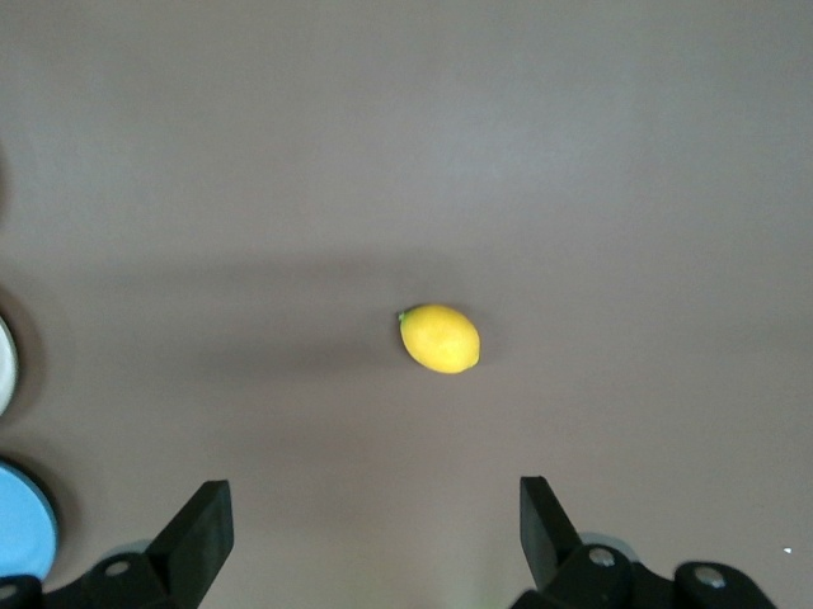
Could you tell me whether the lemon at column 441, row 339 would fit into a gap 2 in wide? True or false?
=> False.
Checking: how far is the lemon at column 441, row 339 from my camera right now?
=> 50.2 cm.
